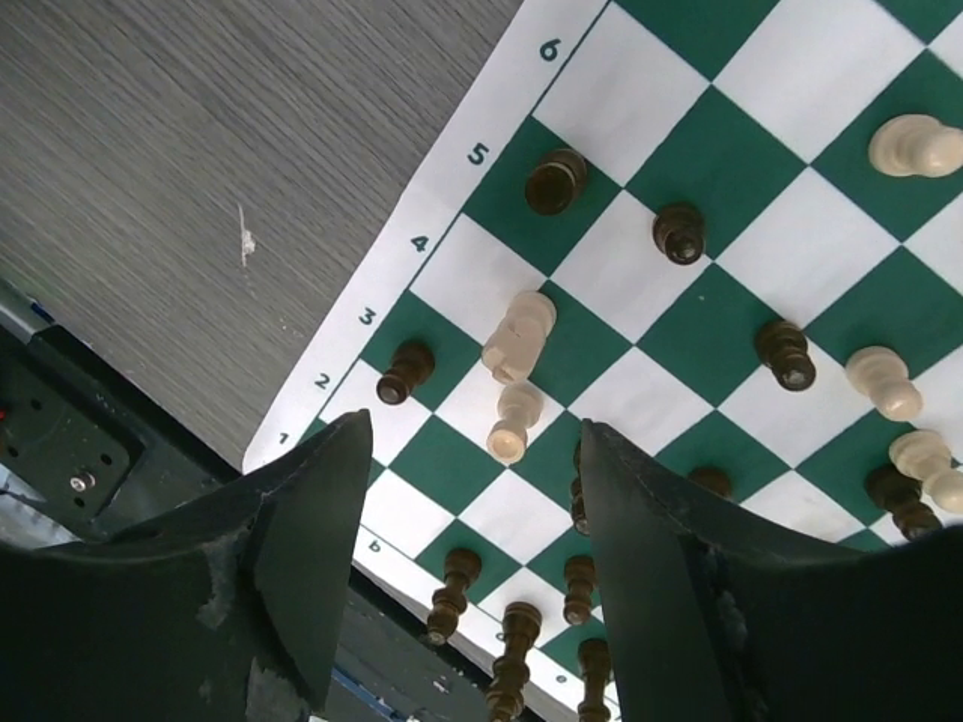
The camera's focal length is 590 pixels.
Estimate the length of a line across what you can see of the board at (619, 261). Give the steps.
Actual size ~ 18.0 cm
Opposite edges: (435, 144), (895, 437)
Size in pixels = sqrt((895 - 435)**2 + (437 - 144)**2) = 545 px
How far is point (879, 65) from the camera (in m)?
0.154
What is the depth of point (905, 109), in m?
0.157
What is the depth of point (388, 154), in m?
0.195
